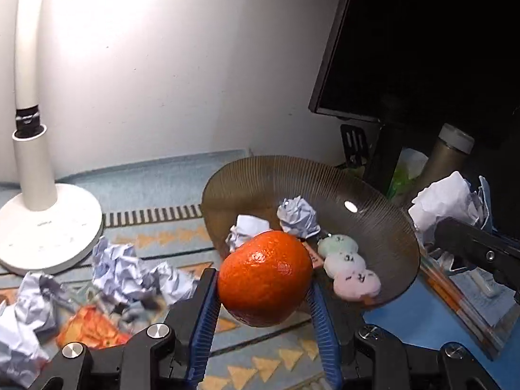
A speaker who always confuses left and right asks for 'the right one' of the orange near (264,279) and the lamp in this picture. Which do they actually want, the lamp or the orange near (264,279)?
the lamp

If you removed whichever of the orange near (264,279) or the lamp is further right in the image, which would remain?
the lamp

